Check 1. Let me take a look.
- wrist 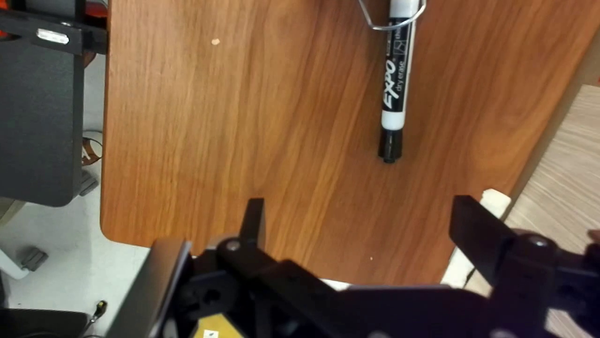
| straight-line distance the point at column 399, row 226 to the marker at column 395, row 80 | 12.9 cm |
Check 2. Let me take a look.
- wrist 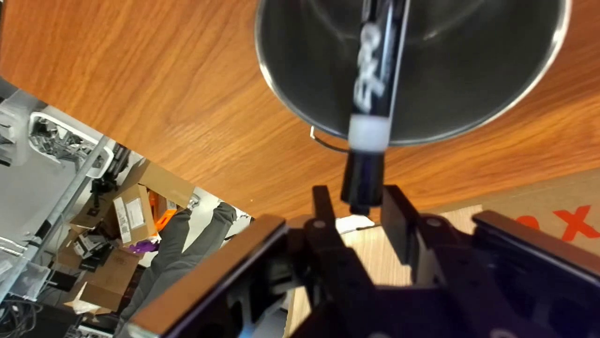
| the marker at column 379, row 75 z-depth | 13.6 cm |
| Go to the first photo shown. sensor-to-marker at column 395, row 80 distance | 23.9 cm |
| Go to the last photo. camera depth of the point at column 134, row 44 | 21.9 cm |
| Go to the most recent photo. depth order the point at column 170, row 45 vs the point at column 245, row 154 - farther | the point at column 245, row 154 |
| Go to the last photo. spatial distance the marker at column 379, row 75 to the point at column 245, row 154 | 17.9 cm |
